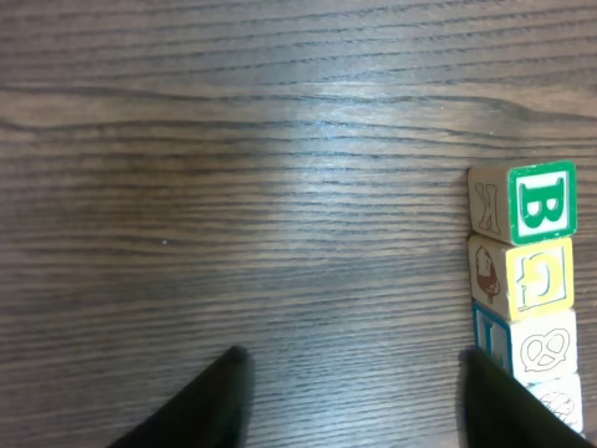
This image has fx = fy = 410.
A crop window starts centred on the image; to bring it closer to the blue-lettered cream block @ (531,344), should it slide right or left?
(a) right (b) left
a
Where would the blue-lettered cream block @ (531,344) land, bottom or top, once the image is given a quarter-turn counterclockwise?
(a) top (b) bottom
a
